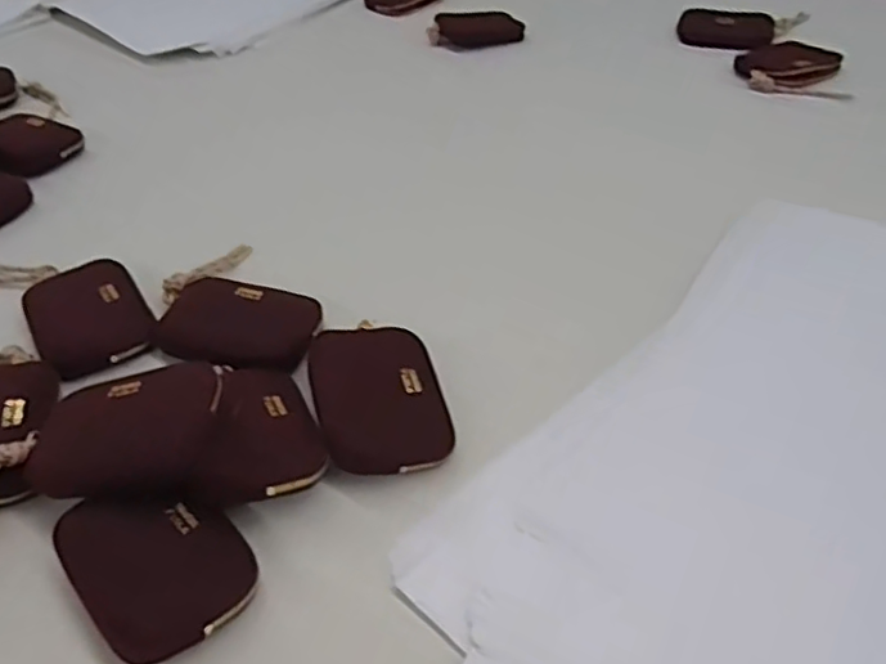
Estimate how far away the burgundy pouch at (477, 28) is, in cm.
101.0
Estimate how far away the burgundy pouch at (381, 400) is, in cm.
50.5
